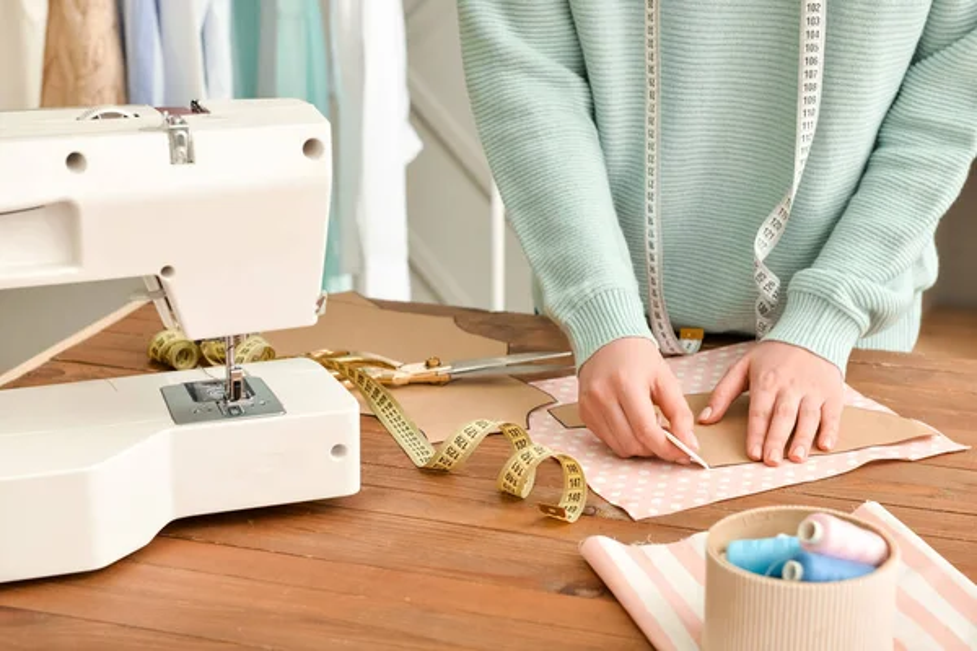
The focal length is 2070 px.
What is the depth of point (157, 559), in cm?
144.7
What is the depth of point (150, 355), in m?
1.80
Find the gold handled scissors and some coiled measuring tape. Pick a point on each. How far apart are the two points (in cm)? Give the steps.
Gold handled scissors: at (453, 368), depth ~ 176.3 cm
Coiled measuring tape: at (403, 425), depth ~ 166.0 cm
Gap across the image ~ 5.8 cm
Depth gap = 176.3 - 166.0 = 10.3 cm
Straight-line distance = sqrt(gap across the image**2 + depth gap**2) = sqrt(5.8**2 + 10.3**2) = 11.8 cm
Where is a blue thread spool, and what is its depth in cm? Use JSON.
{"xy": [823, 568], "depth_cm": 125.4}
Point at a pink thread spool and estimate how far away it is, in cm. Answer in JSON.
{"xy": [841, 539], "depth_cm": 125.8}
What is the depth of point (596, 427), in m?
1.63
